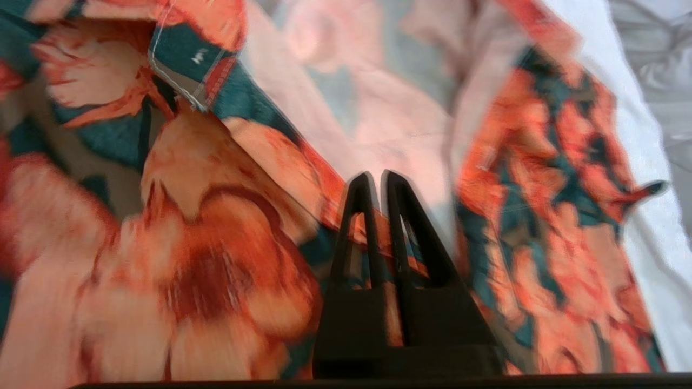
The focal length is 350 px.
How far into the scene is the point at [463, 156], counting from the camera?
~0.241 m.
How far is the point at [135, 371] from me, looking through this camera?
~0.136 m.
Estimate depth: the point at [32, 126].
~0.136 m.
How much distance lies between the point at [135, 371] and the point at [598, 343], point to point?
~0.323 m.
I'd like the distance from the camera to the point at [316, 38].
~0.217 m.
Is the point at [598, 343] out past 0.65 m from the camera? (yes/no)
No.
